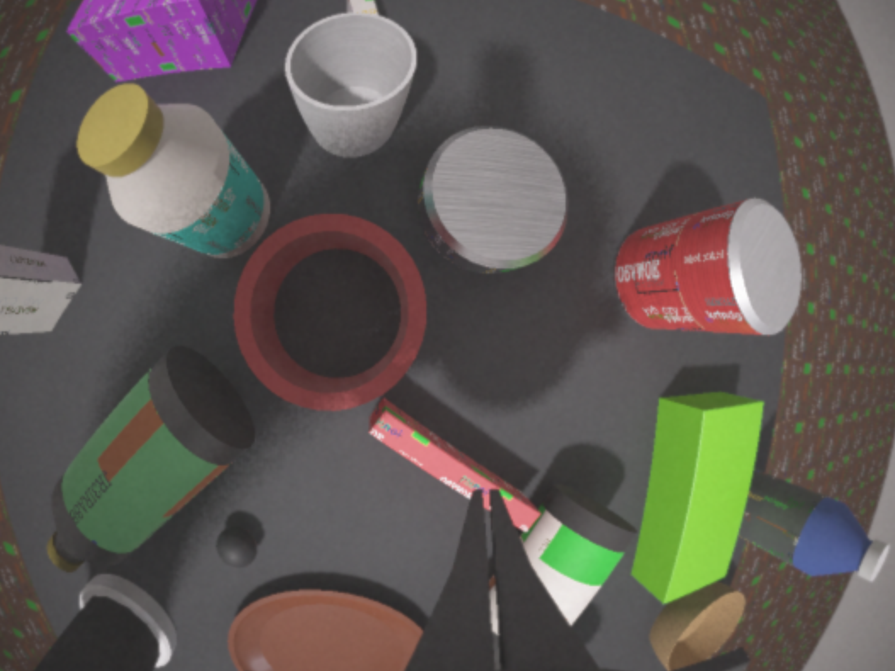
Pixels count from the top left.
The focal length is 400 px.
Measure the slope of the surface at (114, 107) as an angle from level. approximately 0 degrees
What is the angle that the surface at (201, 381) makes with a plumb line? approximately 0 degrees
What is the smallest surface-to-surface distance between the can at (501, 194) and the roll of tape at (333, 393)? approximately 2.2 cm
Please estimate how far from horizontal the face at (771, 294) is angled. approximately 0 degrees
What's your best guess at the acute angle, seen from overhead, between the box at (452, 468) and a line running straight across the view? approximately 38 degrees
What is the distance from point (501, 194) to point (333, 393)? approximately 13.4 cm
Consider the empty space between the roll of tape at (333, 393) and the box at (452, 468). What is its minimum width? approximately 1.0 cm
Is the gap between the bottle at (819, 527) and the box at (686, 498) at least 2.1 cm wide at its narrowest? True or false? false
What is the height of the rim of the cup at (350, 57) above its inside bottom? approximately 6.6 cm
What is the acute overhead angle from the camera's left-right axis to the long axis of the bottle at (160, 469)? approximately 38 degrees
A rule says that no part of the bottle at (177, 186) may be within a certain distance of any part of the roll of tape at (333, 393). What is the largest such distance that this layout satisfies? approximately 2.0 cm
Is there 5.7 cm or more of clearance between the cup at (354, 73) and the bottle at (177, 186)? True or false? false
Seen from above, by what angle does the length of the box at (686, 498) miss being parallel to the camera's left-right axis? approximately 89 degrees
